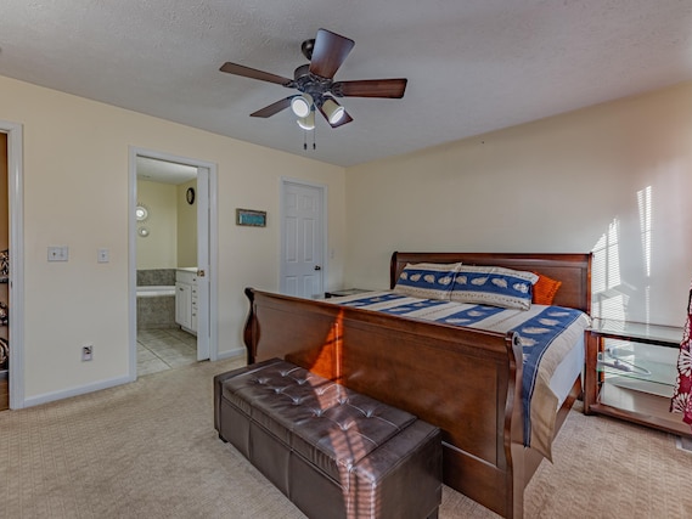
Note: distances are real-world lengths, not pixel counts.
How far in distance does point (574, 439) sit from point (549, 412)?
2.76 feet

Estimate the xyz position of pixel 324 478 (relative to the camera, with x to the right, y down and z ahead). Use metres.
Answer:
(-0.10, 0.92, 1.39)

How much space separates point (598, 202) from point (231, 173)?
365cm

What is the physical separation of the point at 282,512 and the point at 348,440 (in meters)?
0.54

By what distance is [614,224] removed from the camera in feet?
9.77

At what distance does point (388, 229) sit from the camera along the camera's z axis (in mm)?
4642

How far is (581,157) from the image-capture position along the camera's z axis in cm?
314

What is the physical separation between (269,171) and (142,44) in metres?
2.19

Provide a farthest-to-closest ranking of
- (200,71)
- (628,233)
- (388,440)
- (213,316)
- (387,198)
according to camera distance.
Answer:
(387,198) > (213,316) > (628,233) > (200,71) > (388,440)

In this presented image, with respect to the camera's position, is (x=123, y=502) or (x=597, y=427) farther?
(x=597, y=427)

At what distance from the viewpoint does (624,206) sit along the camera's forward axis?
9.61 ft

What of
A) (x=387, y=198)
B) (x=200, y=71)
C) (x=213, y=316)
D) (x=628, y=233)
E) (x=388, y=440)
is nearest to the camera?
(x=388, y=440)

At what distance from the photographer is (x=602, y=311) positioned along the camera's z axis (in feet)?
10.0

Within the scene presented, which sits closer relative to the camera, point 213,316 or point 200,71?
point 200,71

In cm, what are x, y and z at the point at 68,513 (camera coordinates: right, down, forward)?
(-131, 119, 148)

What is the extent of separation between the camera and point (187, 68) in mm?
2280

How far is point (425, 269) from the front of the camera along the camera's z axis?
3.78 metres

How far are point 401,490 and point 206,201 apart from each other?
10.8 feet

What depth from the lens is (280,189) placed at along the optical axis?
14.0 ft

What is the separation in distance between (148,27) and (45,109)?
1.46 m

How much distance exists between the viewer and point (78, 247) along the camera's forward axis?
106 inches

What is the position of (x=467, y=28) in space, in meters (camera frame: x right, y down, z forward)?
(0.69, -1.32, 1.93)

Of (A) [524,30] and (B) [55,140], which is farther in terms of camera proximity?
(B) [55,140]
